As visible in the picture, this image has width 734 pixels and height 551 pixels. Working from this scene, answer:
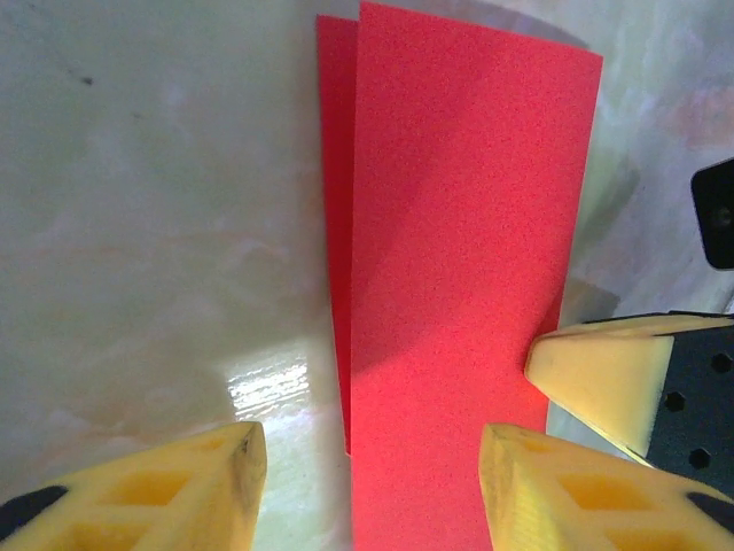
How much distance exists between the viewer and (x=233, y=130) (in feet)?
0.275

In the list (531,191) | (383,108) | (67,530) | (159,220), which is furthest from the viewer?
(531,191)

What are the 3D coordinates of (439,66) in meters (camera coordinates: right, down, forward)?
(0.017, -0.050, 0.108)

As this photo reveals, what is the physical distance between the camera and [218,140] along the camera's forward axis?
0.271ft

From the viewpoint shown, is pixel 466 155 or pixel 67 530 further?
pixel 466 155

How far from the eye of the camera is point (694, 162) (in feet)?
0.686

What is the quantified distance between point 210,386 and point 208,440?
1.5 centimetres

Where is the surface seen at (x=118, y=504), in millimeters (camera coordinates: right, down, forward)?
(-35, 33, 63)

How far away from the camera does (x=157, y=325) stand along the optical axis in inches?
3.32

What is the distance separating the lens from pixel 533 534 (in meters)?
0.066

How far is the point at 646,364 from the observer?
5.10 inches

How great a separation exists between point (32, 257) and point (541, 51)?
13.1 cm

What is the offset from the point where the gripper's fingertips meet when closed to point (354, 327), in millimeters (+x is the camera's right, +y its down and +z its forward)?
(-4, -17, 16)

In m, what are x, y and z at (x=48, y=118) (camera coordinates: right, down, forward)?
(-0.048, -0.024, 0.067)

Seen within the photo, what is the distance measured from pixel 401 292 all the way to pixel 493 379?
55 mm

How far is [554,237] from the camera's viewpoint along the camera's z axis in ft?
0.494

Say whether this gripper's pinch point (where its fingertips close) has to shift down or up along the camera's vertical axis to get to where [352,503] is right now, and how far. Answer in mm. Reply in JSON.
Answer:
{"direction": "down", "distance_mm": 35}

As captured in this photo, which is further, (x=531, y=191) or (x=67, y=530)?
(x=531, y=191)

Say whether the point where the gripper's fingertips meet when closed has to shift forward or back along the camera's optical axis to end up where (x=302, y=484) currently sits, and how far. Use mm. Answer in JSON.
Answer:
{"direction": "forward", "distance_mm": 19}

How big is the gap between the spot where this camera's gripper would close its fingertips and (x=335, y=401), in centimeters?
2.1

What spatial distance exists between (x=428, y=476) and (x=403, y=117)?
10.9 centimetres

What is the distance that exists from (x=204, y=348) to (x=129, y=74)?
51 millimetres

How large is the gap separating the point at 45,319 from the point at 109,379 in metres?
0.015

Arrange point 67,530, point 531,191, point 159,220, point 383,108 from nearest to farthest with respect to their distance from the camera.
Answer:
point 67,530 < point 159,220 < point 383,108 < point 531,191

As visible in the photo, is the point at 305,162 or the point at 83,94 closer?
the point at 83,94

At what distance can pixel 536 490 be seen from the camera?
0.213 ft

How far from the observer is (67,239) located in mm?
72
